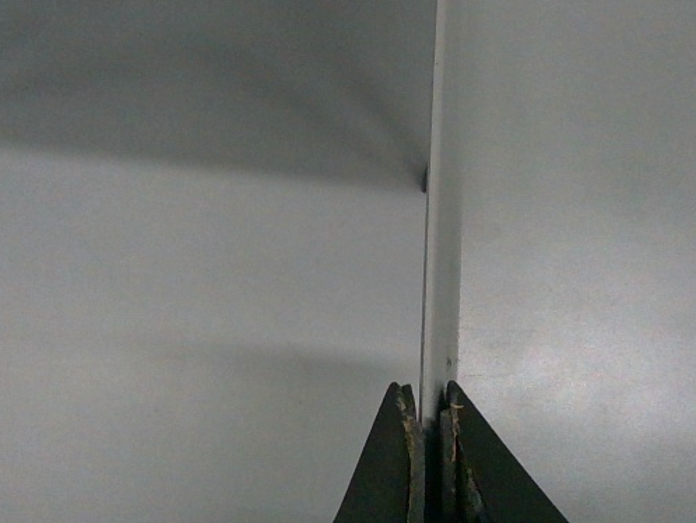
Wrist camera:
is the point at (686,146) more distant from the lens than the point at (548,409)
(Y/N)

Y

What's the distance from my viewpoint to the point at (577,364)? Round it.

Approx. 35 cm

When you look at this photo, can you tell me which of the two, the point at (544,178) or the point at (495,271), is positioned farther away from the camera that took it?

The point at (544,178)

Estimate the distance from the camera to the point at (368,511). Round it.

Approx. 7 cm

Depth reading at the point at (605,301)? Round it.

Approx. 41 cm

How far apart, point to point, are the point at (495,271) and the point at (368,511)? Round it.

Approx. 35 cm

